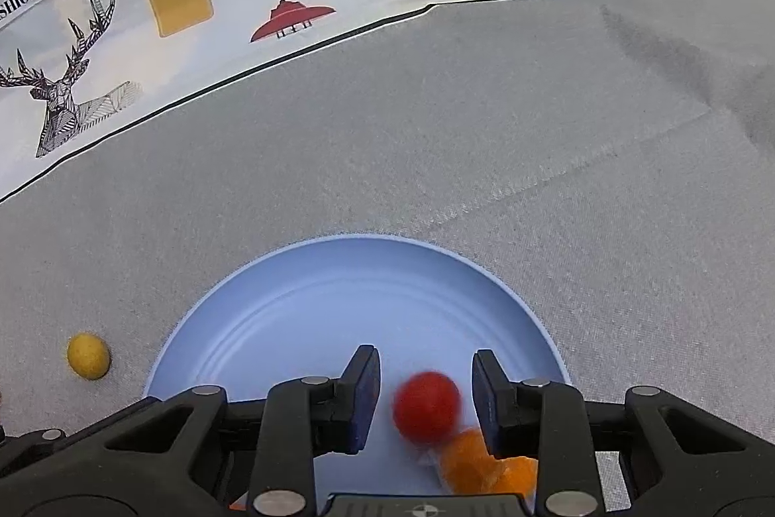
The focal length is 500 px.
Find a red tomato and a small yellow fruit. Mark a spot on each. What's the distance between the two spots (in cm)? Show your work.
Red tomato: at (425, 407), depth ≈ 20.0 cm
Small yellow fruit: at (87, 354), depth ≈ 23.2 cm
Gap in the image plane ≈ 19.5 cm
Depth gap = 23.2 − 20.0 = 3.2 cm
Straight-line distance = √(gap in the image plane² + depth gap²) = √(19.5² + 3.2²) = 19.8 cm
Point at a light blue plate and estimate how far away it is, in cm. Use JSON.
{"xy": [297, 312], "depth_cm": 24.8}
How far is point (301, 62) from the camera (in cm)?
37.7
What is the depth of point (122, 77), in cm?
40.1
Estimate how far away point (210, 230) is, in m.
0.293
